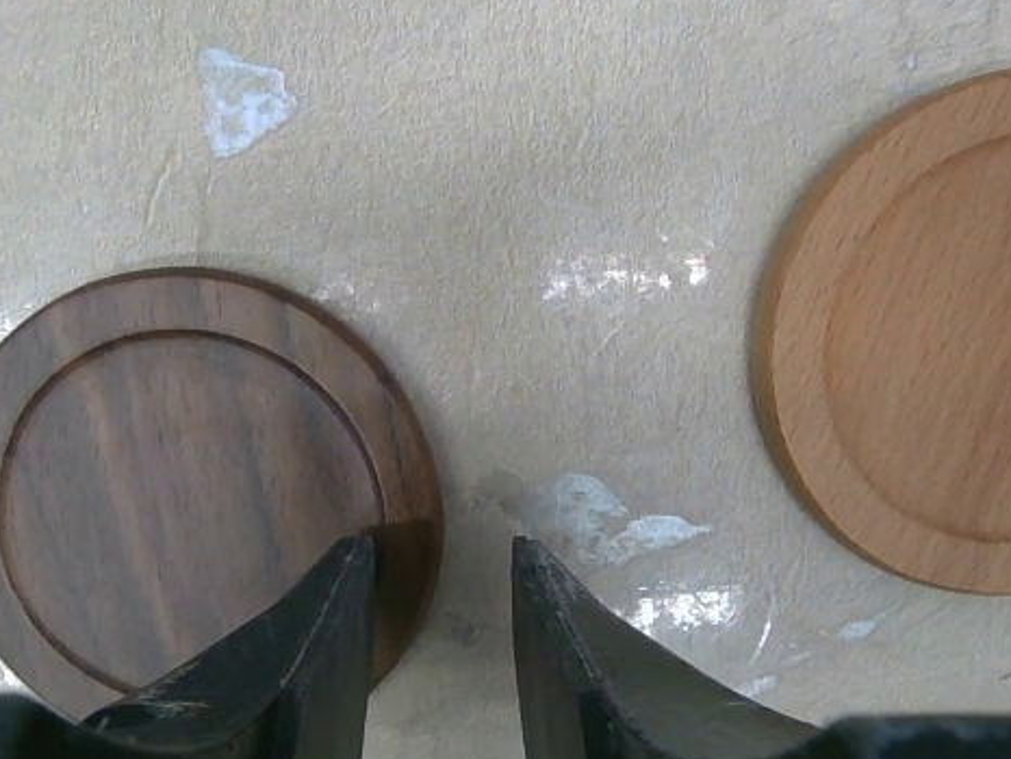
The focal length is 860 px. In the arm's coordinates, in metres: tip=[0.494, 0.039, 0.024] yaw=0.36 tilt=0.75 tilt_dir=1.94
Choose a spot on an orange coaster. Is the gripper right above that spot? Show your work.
Orange coaster: at (942, 376)
Going straight down, the gripper lands at: (443, 552)
Offset right in the picture ≈ 0.087 m
Offset up in the picture ≈ 0.031 m
Picture right, in the arm's axes = (cos(yaw), sin(yaw)) = (cos(0.36), sin(0.36)) = (0.936, 0.352)
Picture up, in the arm's axes = (-sin(yaw), cos(yaw)) = (-0.352, 0.936)
Move = offset right × picture right + offset up × picture up = 0.087 × (0.936, 0.352) + 0.031 × (-0.352, 0.936) = (0.071, 0.060) m
Target = tip + move = (0.494, 0.039) + (0.071, 0.060) = (0.565, 0.099) m
Length of the move = √(0.071² + 0.060²) = 0.093 m
Lined up (within 0.02 m)? 0.093 ≥ 0.02, so no
